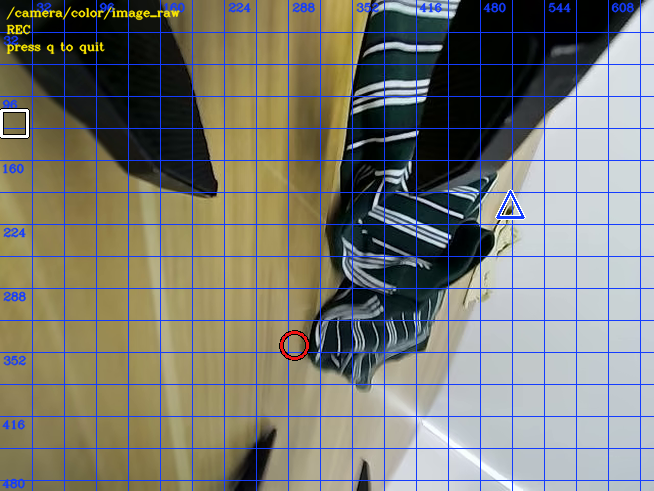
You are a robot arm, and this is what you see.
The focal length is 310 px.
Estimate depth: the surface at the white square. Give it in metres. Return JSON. {"value_m": 0.086}
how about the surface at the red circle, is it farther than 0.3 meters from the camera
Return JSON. {"value": false}
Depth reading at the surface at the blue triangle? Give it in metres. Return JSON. {"value_m": 0.656}
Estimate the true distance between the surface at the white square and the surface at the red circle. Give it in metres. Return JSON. {"value_m": 0.202}
